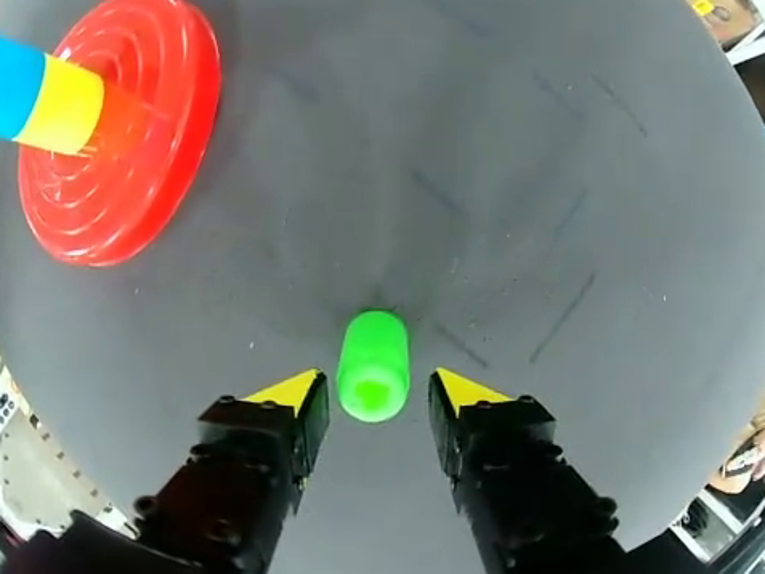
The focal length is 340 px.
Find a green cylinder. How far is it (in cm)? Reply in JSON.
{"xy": [372, 375], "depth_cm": 10.3}
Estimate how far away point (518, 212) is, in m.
0.15
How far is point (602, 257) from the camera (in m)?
0.16
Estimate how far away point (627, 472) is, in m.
0.17
